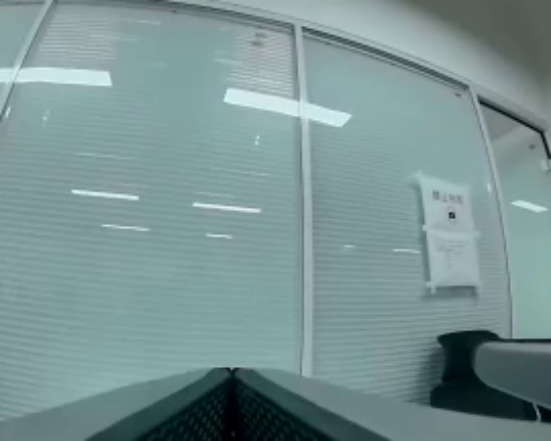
depth of pixel (347, 205) - 44.6 inches
pixel (425, 86) / pixel (366, 194) distance - 32.2 inches
camera-to-pixel (284, 197) distance - 41.3 inches
closer to camera (pixel (152, 248) vs pixel (425, 86)) - pixel (152, 248)
